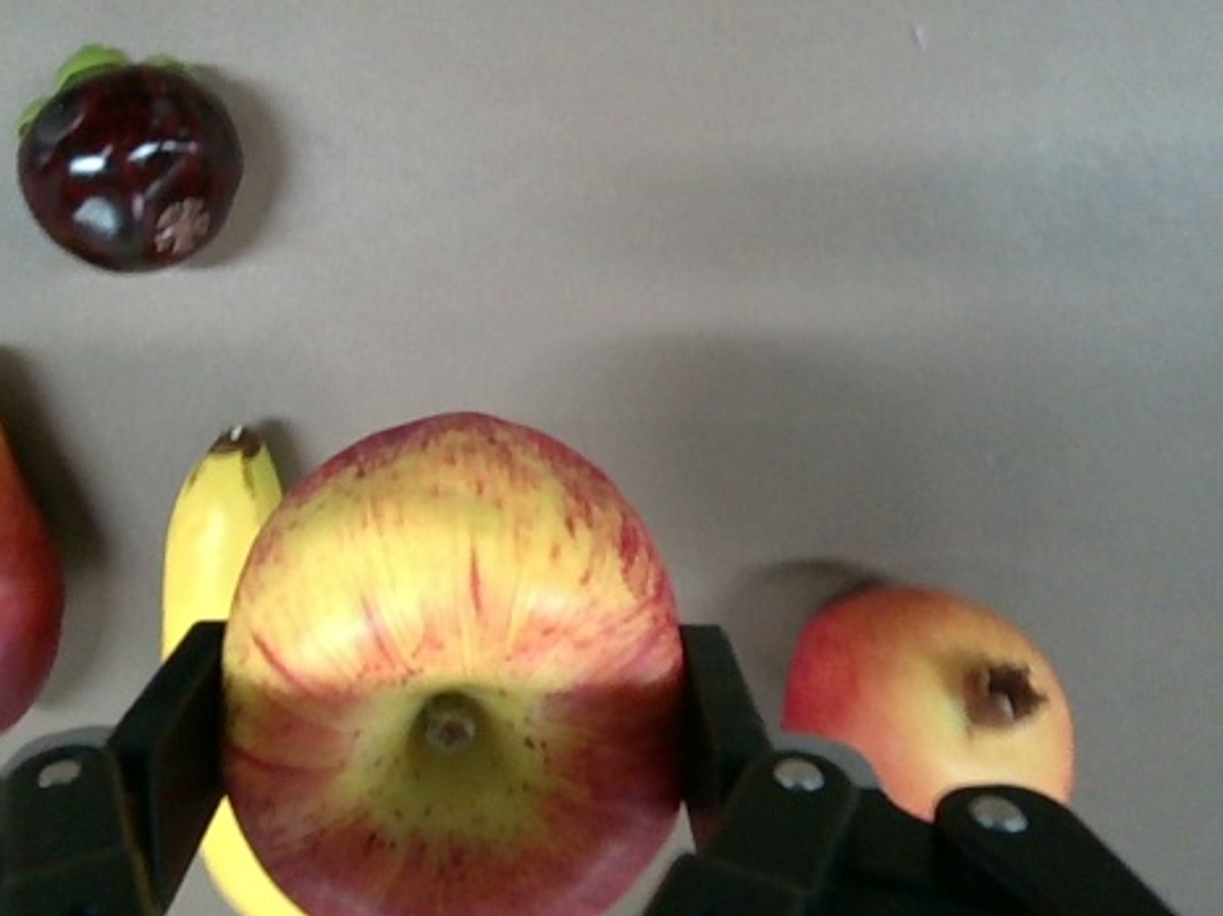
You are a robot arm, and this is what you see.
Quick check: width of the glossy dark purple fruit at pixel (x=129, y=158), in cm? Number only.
5.6

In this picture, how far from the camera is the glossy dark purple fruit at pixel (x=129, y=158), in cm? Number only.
27.2

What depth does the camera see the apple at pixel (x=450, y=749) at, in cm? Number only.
13.6

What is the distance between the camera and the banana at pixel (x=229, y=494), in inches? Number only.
11.8

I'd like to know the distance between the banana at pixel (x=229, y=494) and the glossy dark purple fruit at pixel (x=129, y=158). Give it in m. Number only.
0.101

